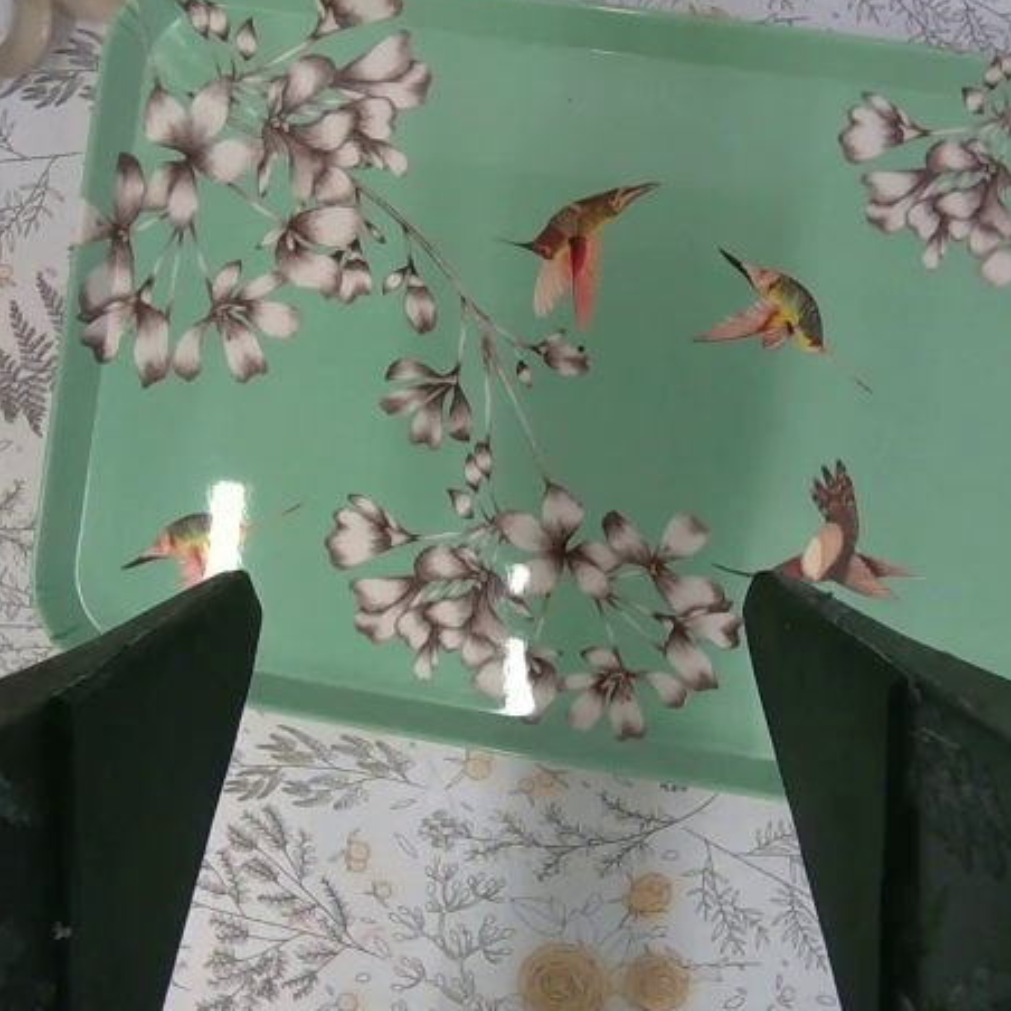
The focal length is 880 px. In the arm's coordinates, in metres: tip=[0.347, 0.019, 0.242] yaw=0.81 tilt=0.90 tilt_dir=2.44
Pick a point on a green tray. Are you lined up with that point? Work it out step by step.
Green tray: pixel (528, 490)
Going straight down, the gripper lands at: (539, 545)
Error right in the image ~ -0.004 m
Error up in the image ~ 0.022 m
Image right, in the arm's axes = (cos(yaw), sin(yaw)) = (cos(0.81), sin(0.81)) = (0.689, 0.724)
Image up, in the arm's axes = (-sin(yaw), cos(yaw)) = (-0.724, 0.689)
Move = error right * image right + error up * image up = -0.004 * (0.689, 0.724) + 0.022 * (-0.724, 0.689) = (-0.019, 0.012) m
Target = tip + move = (0.347, 0.019) + (-0.019, 0.012) = (0.328, 0.031) m
Length of the move = sqrt((-0.019)**2 + 0.012**2) = 0.022 m
Lined up (within 0.02 m)? 0.022 >= 0.02, so no
